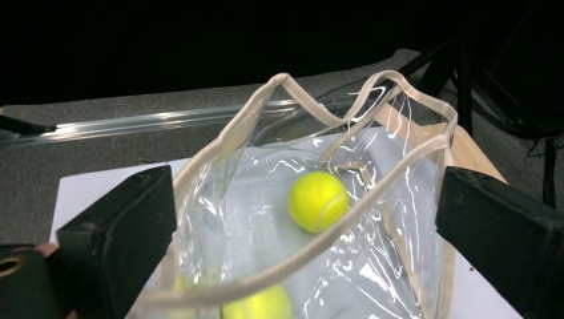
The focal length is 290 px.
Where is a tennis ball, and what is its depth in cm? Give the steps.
Pixel: (318, 200)
Edge pixels: (295, 221), (337, 179)
Span in the image = √((337 − 295)² + (221 − 179)²) = 59 px
Actual span ≈ 6.7 cm
Depth = focal length × actual span / span in the image = 290 × 6.7 / 59 = 32.9 cm
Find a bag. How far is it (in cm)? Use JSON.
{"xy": [367, 269], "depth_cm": 31.9}
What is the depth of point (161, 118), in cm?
129.9
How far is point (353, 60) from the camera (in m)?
1.395
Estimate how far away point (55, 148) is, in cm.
120.3
